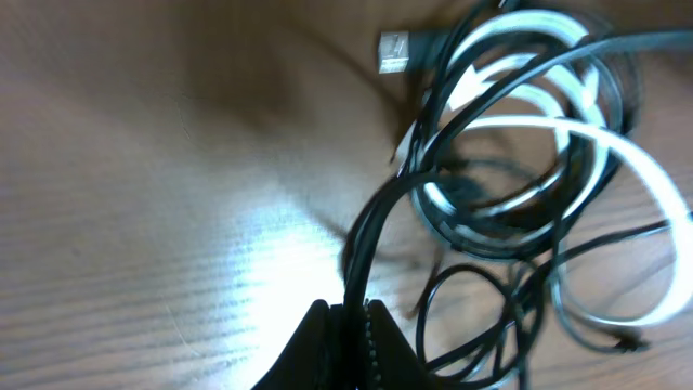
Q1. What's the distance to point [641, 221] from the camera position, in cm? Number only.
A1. 21.4

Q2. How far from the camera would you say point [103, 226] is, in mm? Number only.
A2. 145

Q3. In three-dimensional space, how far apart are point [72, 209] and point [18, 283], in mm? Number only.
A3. 39

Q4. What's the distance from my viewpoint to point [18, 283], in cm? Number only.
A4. 14.4

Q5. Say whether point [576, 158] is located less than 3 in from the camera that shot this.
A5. No.

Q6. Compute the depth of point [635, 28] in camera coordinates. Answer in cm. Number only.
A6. 18.0

